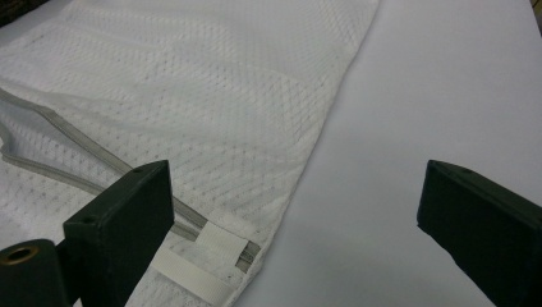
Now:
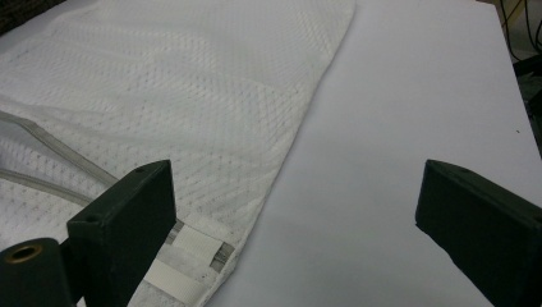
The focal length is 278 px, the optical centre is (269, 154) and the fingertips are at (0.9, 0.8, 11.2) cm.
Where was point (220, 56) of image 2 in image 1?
[241, 46]
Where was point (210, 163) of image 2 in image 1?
[233, 157]
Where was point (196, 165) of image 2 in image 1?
[218, 159]
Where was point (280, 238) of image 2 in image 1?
[307, 238]
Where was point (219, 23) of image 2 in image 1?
[238, 11]
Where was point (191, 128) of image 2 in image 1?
[211, 120]
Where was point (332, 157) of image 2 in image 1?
[360, 155]
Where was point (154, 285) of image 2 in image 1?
[179, 285]
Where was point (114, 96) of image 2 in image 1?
[131, 85]
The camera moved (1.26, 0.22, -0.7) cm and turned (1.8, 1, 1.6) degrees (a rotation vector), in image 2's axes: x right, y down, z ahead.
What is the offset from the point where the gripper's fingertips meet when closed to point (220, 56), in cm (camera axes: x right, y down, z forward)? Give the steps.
Same point in image 1: (241, 46)
Lens distortion: small
Without the rotation = (241, 46) rotated by (-1.8, -1, -1.6) degrees = (234, 57)
Parallax in x = 234 - 220 = 14 px
Pixels from centre = 234 - 269 = -35 px
Depth = (focal length × move right - pixels from centre × move ahead) / parallax = (278 × 1.26 - (-35) × (-0.7)) / 14 = (350.28 - 24.5) / 14 = 325.78 / 14 = 23.3 cm
Right of the camera = (x - centre x) × depth / focal length = (220 - 269) × 23.3 / 278 = -4.1 cm
Down from the camera = (y - centre y) × depth / focal length = (56 - 154) × 23.3 / 278 = -8.2 cm
From the fingertips = (right, down, depth) - fingertips = (-4.1, -8.2, 23.3) - (0.9, 0.8, 11.2) = (-5.0, -9.0, 12.1) cm
Between the fingers? no
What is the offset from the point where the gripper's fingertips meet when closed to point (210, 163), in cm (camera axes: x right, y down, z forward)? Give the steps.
Same point in image 1: (233, 157)
Lens distortion: small
Without the rotation = (233, 157) rotated by (-1.8, -1, -1.6) degrees = (228, 167)
Parallax in x = 228 - 210 = 18 px
Pixels from centre = 228 - 269 = -41 px
Depth = (focal length × move right - pixels from centre × move ahead) / parallax = (278 × 1.26 - (-41) × (-0.7)) / 18 = (350.28 - 28.7) / 18 = 321.58 / 18 = 17.9 cm
Right of the camera = (x - centre x) × depth / focal length = (210 - 269) × 17.9 / 278 = -3.8 cm
Down from the camera = (y - centre y) × depth / focal length = (163 - 154) × 17.9 / 278 = 0.6 cm
From the fingertips = (right, down, depth) - fingertips = (-3.8, 0.6, 17.9) - (0.9, 0.8, 11.2) = (-4.7, -0.2, 6.7) cm
Between the fingers? no
